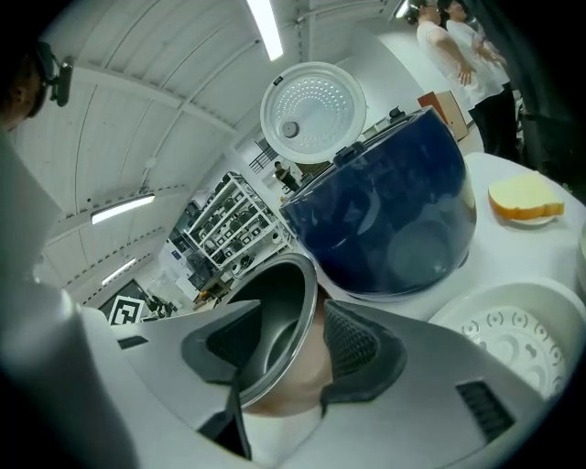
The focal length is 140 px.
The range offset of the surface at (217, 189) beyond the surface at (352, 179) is 8.8 ft.
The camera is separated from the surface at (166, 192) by 8.2 ft.
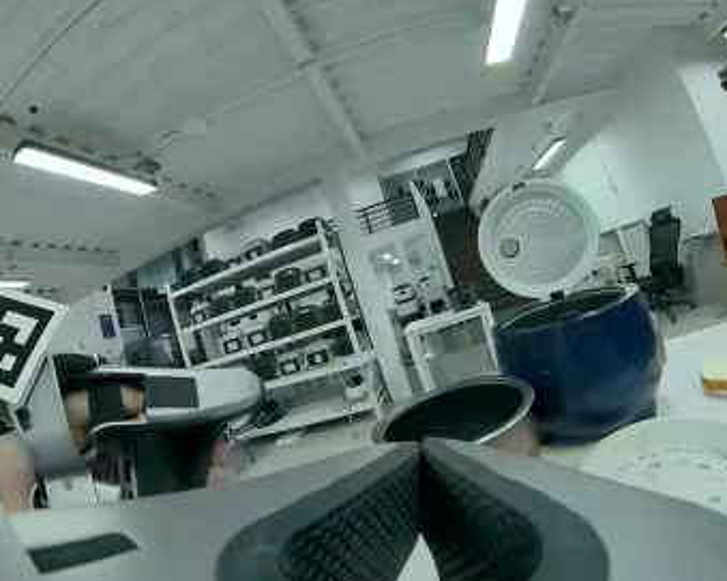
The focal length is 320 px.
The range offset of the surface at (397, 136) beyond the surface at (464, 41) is 4.1 ft.
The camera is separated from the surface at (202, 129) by 7.1 ft.
